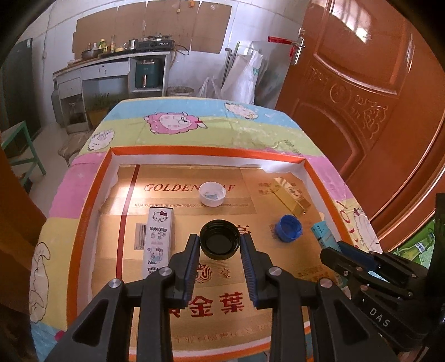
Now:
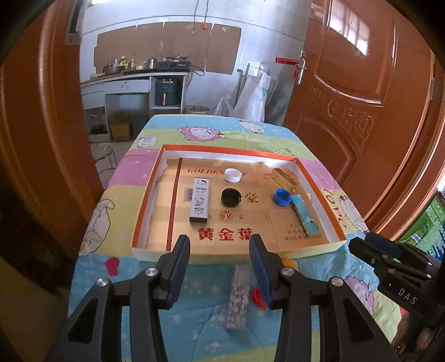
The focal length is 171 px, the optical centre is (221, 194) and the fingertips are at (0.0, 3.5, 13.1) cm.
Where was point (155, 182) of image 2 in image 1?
[96, 213]
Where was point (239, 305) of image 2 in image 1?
out of view
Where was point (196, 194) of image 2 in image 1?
[150, 241]
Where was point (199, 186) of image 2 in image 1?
[155, 225]
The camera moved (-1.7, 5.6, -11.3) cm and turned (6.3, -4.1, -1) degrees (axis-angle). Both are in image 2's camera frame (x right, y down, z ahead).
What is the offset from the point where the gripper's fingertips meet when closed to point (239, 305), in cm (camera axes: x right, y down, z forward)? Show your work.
Same point in image 1: out of view, so can't triangulate
Estimated depth ~ 14.7 cm
Right of the camera ~ 1.9 cm
Down from the camera ~ 11.2 cm
From the fingertips = (right, down, depth) - fingertips = (1.9, 11.2, 14.7) - (0.0, 3.5, 13.1) = (1.9, 7.7, 1.6) cm
Between the fingers? no
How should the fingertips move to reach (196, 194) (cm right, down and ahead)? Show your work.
Same point in image 1: (150, 241)
Lens distortion: small
With the camera's turn undone = (150, 241) rotated by (-6.3, 4.1, 1) degrees = (161, 259)
Disparity in y = 259 - 194 = 65 px
Pixels from centre = 259 - 194 = 65 px
Depth = (focal length * move down - pixels from centre * move ahead) / disparity = (171 * 5.6 - 65 * (-11.3)) / 65 = (957.6 - (-734.5)) / 65 = 1692.1 / 65 = 26.0 cm
Right of the camera = (x - centre x) * depth / focal length = (196 - 221) * 26.0 / 171 = -3.8 cm
Down from the camera = (y - centre y) * depth / focal length = (194 - 194) * 26.0 / 171 = 0.0 cm
From the fingertips = (right, down, depth) - fingertips = (-3.8, 0.0, 26.0) - (0.0, 3.5, 13.1) = (-3.8, -3.5, 12.9) cm
Between the fingers? no
